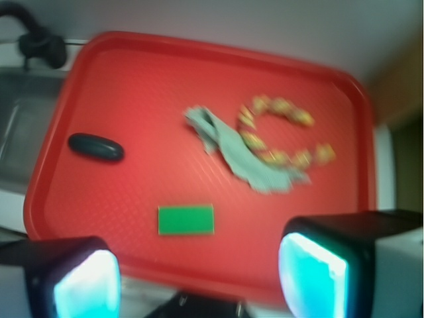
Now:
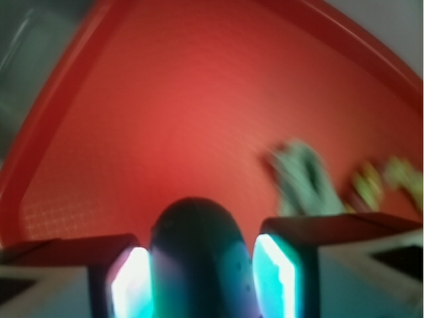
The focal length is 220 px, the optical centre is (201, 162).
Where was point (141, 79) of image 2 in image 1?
[112, 105]
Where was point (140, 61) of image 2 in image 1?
[109, 97]
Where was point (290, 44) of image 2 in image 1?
[181, 64]
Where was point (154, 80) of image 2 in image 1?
[119, 104]
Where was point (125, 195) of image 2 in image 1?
[120, 166]
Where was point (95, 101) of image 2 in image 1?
[90, 124]
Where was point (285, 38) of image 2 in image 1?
[178, 61]
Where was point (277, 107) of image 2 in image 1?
[186, 94]
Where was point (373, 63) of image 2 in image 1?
[226, 55]
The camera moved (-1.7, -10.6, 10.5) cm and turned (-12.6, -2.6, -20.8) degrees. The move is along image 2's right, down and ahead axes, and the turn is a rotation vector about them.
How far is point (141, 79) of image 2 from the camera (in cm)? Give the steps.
Same point in image 1: (112, 105)
Lens distortion: small
With the camera's turn undone = (112, 105) rotated by (12.6, 2.6, 20.8) degrees = (152, 22)
Shift in y = 22 − 79 = -57 px
Pixels from centre = 22 − 162 = -140 px
Depth = (focal length × move down − pixels from centre × move ahead) / shift = (220 × (-10.6) − (-140) × 10.5) / (-57) = (-2332 − (-1470)) / (-57) = -862 / (-57) = 15.1 cm
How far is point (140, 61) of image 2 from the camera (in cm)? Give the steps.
Same point in image 1: (109, 97)
Lens distortion: small
With the camera's turn undone = (109, 97) rotated by (12.6, 2.6, 20.8) degrees = (152, 11)
Shift in y = 11 − 61 = -50 px
Pixels from centre = 11 − 162 = -151 px
Depth = (focal length × move down − pixels from centre × move ahead) / shift = (220 × (-10.6) − (-151) × 10.5) / (-50) = (-2332 − (-1585.5)) / (-50) = -746.5 / (-50) = 14.9 cm
